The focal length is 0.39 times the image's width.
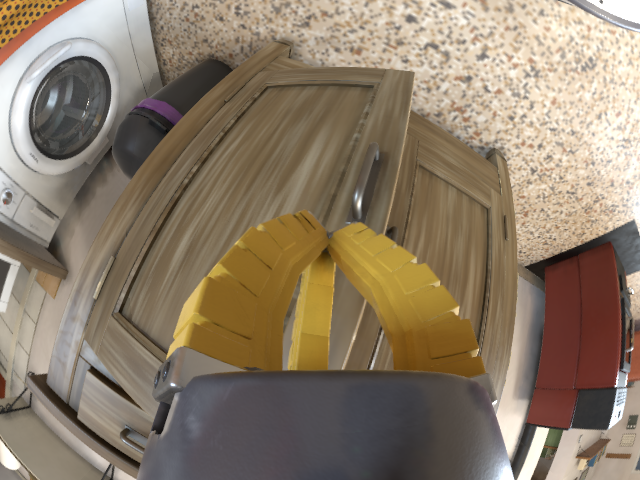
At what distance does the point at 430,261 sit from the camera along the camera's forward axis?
40.2cm

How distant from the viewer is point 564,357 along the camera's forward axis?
0.646 metres

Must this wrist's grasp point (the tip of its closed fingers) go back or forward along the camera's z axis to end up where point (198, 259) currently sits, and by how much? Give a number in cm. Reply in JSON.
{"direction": "forward", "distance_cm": 11.5}

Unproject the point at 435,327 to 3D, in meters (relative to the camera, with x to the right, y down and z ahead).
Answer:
(0.034, 0.026, 0.064)

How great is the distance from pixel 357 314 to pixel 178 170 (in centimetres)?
33.0

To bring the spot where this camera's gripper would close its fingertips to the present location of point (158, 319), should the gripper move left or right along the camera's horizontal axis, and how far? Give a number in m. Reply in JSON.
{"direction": "left", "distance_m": 0.182}

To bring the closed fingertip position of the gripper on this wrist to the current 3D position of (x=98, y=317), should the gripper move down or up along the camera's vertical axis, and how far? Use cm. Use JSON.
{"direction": "down", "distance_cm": 10.4}

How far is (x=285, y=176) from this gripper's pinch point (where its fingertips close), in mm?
173

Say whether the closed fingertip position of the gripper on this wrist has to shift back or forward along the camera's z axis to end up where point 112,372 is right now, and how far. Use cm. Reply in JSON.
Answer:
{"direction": "forward", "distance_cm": 5.4}

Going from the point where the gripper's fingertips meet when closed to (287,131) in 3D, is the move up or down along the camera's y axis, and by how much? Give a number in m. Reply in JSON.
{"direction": "up", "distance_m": 0.158}

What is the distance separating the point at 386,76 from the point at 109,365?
1.966ft

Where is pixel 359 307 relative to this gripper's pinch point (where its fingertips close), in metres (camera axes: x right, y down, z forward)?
(0.029, 0.051, 0.053)

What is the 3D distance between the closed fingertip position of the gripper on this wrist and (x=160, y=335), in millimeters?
217

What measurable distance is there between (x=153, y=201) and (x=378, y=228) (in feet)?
1.039

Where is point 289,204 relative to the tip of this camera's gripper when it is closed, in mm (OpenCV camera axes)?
(-36, -41, 127)

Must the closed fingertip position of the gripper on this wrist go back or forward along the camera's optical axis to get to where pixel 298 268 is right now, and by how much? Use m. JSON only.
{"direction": "back", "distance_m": 0.048}

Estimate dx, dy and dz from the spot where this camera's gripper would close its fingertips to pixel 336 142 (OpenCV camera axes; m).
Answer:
(0.018, -0.127, 0.163)

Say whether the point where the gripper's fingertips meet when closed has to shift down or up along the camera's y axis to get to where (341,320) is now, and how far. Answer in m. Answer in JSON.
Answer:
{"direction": "down", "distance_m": 0.061}

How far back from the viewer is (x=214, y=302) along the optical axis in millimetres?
50

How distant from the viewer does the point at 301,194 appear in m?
0.266
